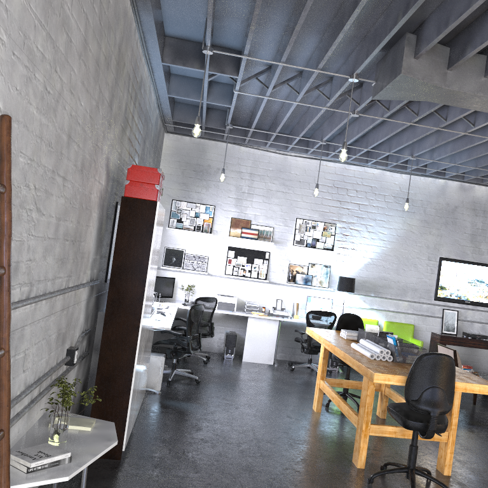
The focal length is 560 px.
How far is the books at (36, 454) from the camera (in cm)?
283.4
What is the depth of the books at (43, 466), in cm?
284.4
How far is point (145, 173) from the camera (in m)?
4.47
